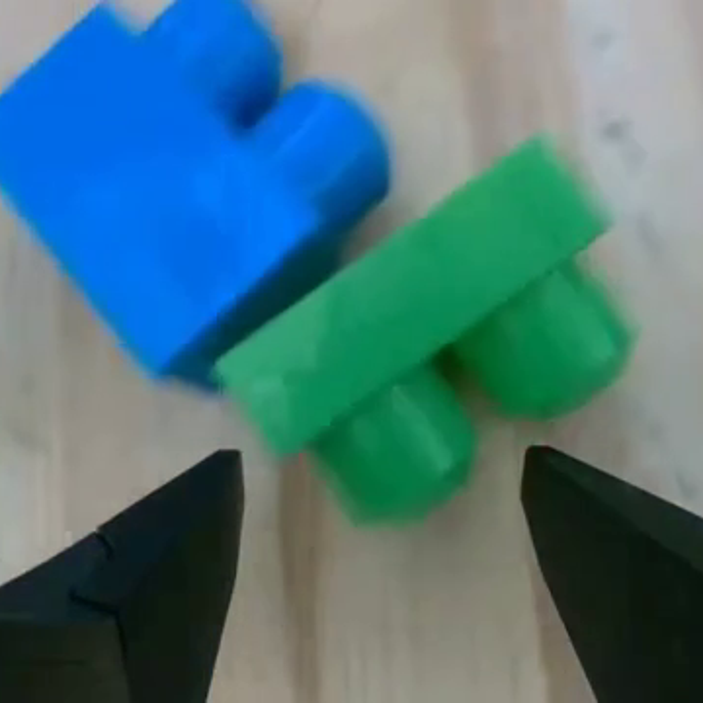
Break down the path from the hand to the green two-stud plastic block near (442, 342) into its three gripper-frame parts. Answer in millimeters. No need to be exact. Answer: right by 10, then up by 23, then forward by 1
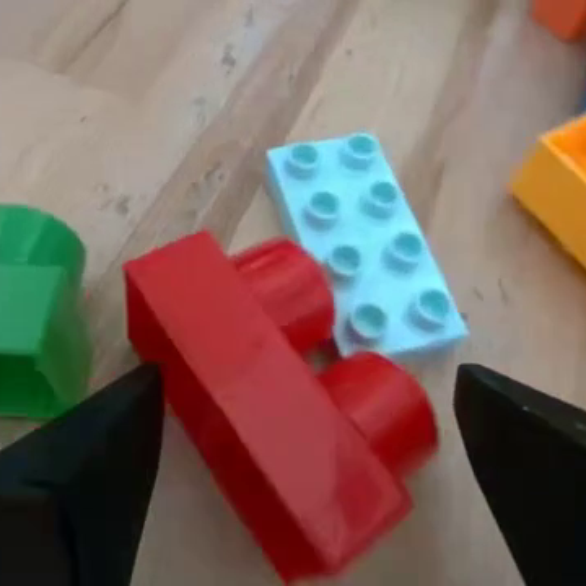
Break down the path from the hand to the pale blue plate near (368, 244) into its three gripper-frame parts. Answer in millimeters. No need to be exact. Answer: right by 15, then up by 21, then forward by 34
